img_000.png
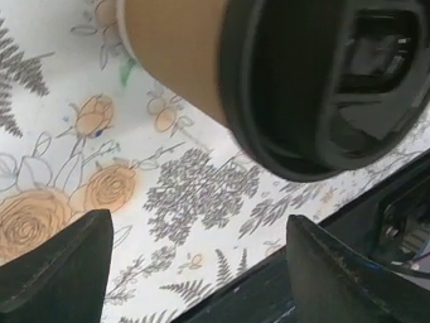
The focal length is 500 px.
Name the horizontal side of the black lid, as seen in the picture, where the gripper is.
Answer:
left
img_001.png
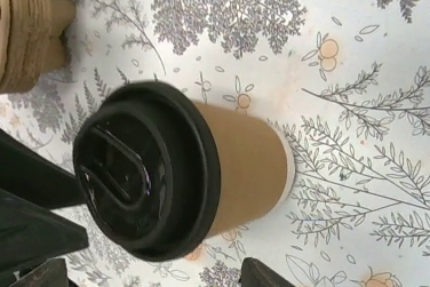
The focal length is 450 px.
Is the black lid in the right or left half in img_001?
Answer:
left
